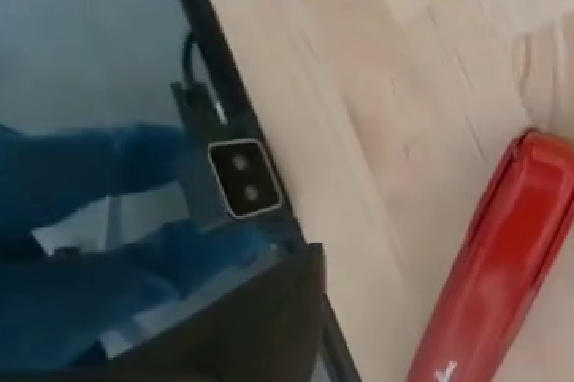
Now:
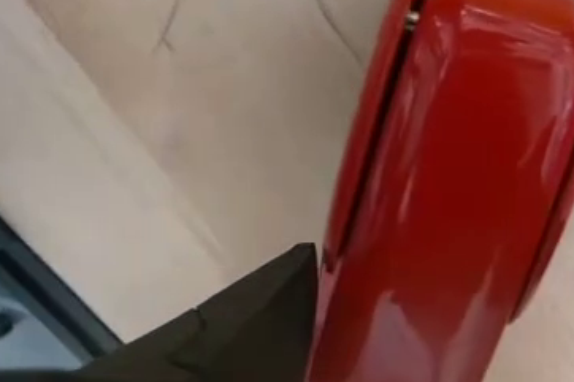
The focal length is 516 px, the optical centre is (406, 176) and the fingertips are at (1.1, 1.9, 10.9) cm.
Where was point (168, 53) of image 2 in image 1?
[405, 156]
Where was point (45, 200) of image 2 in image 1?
[321, 215]
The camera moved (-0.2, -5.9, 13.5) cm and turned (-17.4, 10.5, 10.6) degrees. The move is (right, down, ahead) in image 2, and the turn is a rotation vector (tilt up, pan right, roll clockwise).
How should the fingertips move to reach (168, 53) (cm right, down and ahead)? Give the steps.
Same point in image 1: (405, 156)
Lens distortion: small
With the camera's turn undone = (405, 156) rotated by (17.4, -10.5, -10.6) degrees = (287, 0)
Disparity in x = 287 - 168 = 119 px
Pixels from centre = 287 - 406 = -119 px
Depth = (focal length · move right - pixels from centre · move ahead) / disparity = (516 · (-0.2) - (-119) · 13.5) / 119 = (-103.2 - (-1606.5)) / 119 = 1503.3 / 119 = 12.6 cm
Right of the camera = (x - centre x) · depth / focal length = (168 - 406) · 12.6 / 516 = -5.8 cm
Down from the camera = (y - centre y) · depth / focal length = (53 - 176) · 12.6 / 516 = -3.0 cm
Offset = (right, down, depth) - fingertips = (-5.8, -3.0, 12.6) - (1.1, 1.9, 10.9) = (-6.9, -4.9, 1.7) cm
Between the fingers? no
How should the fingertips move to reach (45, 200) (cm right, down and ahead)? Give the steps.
Same point in image 1: (321, 215)
Lens distortion: small
With the camera's turn undone = (321, 215) rotated by (17.4, -10.5, -10.6) degrees = (211, 80)
Disparity in x = 211 - 45 = 166 px
Pixels from centre = 211 - 406 = -195 px
Depth = (focal length · move right - pixels from centre · move ahead) / disparity = (516 · (-0.2) - (-195) · 13.5) / 166 = (-103.2 - (-2632.5)) / 166 = 2529.3 / 166 = 15.2 cm
Right of the camera ≈ -10.8 cm
Down from the camera ≈ 0.7 cm
Offset = (right, down, depth) - fingertips = (-10.8, 0.7, 15.2) - (1.1, 1.9, 10.9) = (-11.9, -1.2, 4.3) cm
Between the fingers? no
